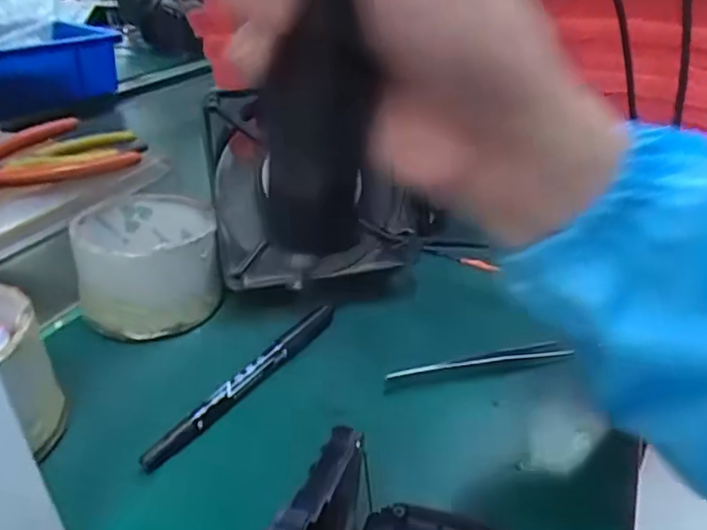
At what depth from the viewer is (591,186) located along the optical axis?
0.191 m

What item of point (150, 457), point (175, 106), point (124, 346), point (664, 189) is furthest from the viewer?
point (175, 106)

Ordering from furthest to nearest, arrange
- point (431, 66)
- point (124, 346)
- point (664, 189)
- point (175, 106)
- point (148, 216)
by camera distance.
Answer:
point (175, 106), point (148, 216), point (124, 346), point (664, 189), point (431, 66)

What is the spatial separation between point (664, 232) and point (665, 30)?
314 millimetres

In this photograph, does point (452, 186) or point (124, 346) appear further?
point (124, 346)

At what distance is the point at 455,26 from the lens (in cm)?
15.3

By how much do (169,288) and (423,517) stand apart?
7.42 inches

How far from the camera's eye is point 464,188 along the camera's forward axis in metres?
0.195

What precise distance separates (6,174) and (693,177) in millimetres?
385

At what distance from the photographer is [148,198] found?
387mm

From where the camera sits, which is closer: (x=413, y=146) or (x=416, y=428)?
(x=413, y=146)

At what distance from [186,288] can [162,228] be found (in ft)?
0.230

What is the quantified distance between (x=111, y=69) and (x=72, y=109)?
0.264 ft

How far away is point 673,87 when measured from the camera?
44.1 cm

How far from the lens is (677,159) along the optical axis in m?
0.193

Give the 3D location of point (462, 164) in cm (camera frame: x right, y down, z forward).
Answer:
(3.4, -3.1, 18.8)

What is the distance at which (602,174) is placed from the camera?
0.189m

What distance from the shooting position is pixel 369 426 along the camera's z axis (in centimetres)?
28.7

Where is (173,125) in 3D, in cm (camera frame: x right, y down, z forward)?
(-26.0, -20.1, 87.5)

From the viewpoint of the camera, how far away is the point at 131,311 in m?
0.337

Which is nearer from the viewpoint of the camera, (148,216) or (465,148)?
(465,148)

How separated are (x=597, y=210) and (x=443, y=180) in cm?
4.9

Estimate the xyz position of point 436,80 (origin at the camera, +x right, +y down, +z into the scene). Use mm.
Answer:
(23, -52, 170)
